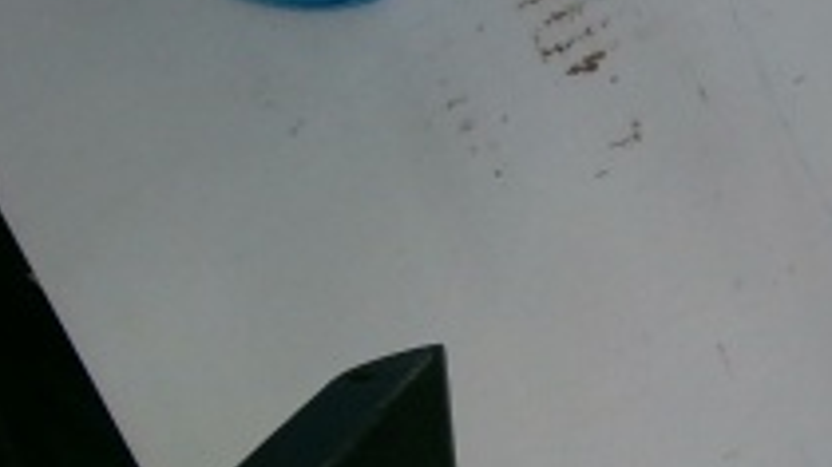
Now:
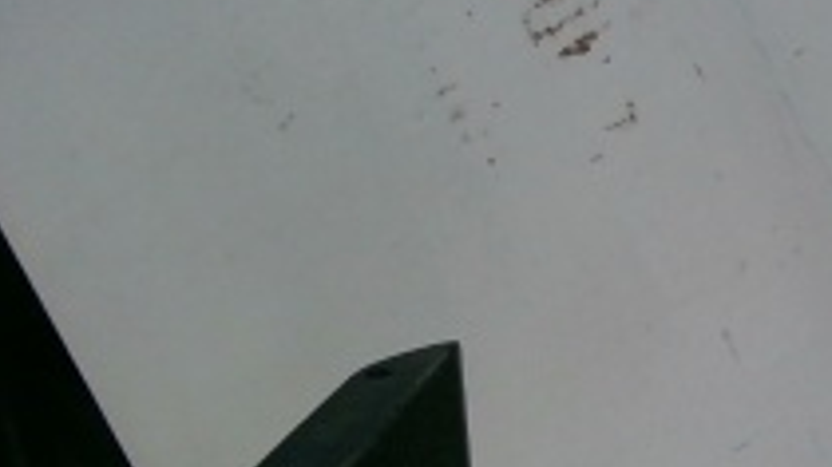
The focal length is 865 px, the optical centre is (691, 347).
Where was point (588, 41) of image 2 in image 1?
[596, 60]
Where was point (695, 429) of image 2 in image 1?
[688, 437]
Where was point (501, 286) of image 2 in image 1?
[504, 295]
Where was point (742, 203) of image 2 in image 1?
[740, 223]
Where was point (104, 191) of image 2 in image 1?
[112, 189]
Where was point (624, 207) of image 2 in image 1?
[626, 223]
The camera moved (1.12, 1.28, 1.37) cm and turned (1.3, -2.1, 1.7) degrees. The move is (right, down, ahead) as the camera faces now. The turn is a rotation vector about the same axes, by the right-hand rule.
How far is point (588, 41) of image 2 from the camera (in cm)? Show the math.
Same point in image 1: (596, 60)
Lens distortion: small
With the camera's turn undone = (596, 60) rotated by (-1.3, 2.1, -1.7) degrees = (620, 85)
Parallax in y = 85 - 41 = 44 px
Pixels from centre = 85 - 347 = -262 px
Depth = (focal length * move down - pixels from centre * move ahead) / parallax = (865 * 1.28 - (-262) * 1.37) / 44 = (1107.2 - (-358.94)) / 44 = 1466.14 / 44 = 33.3 cm
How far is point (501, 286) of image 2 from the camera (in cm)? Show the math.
Same point in image 1: (504, 295)
Lens distortion: small
With the camera's turn undone = (504, 295) rotated by (-1.3, 2.1, -1.7) degrees = (536, 320)
Parallax in x = 536 - 501 = 35 px
Pixels from centre = 536 - 691 = -155 px
Depth = (focal length * move right - pixels from centre * move ahead) / parallax = (865 * 1.12 - (-155) * 1.37) / 35 = (968.8 - (-212.35)) / 35 = 1181.15 / 35 = 33.7 cm
